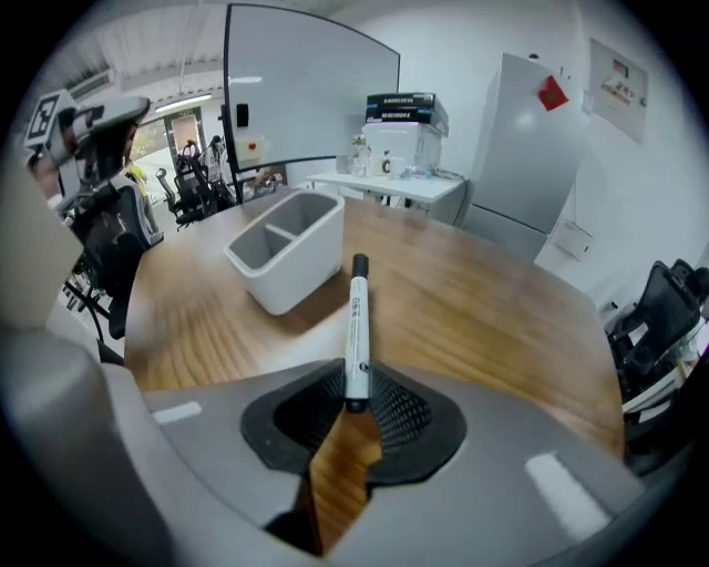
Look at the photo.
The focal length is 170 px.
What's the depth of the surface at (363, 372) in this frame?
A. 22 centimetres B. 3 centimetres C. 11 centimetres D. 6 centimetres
C.
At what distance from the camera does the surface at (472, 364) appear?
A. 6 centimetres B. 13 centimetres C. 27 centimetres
B.
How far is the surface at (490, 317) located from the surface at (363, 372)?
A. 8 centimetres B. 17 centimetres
B.
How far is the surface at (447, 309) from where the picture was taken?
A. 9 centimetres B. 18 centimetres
B.
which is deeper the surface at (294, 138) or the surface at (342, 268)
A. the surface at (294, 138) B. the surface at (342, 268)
A.
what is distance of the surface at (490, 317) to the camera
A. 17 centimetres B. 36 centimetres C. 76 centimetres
A.
